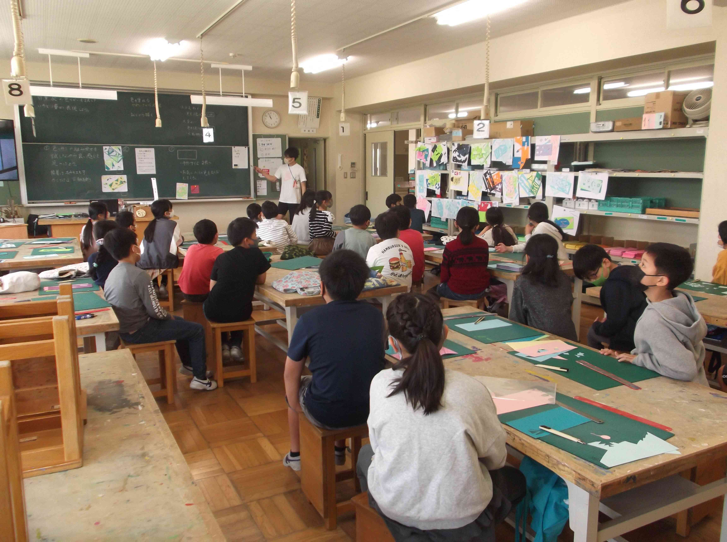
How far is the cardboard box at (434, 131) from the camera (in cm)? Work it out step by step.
Edges: (422, 132), (444, 130)
True size ≈ 27.7 cm
Size in pixels = √((444 - 422)² + (132 - 130)²) = 22 px
Focal length ≈ 550 px
Distance = focal length × true size / size in pixels = 550 × 27.7 / 22 = 692.5 cm
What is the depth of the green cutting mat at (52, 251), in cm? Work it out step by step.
Edges: (31, 251), (74, 249)
True size ≈ 34.2 cm
Size in pixels = √((74 - 31)² + (251 - 249)²) = 43 px
Distance = focal length × true size / size in pixels = 550 × 34.2 / 43 = 437.4 cm
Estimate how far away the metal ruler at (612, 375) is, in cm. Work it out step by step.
Edges: (577, 360), (639, 389)
True size ≈ 24.6 cm
Size in pixels = √((639 - 577)² + (389 - 360)²) = 68 px
Distance = focal length × true size / size in pixels = 550 × 24.6 / 68 = 199.0 cm
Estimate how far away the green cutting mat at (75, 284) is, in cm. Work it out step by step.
Edges: (38, 289), (97, 285)
True size ≈ 35.5 cm
Size in pixels = √((97 - 38)² + (289 - 285)²) = 59 px
Distance = focal length × true size / size in pixels = 550 × 35.5 / 59 = 330.9 cm
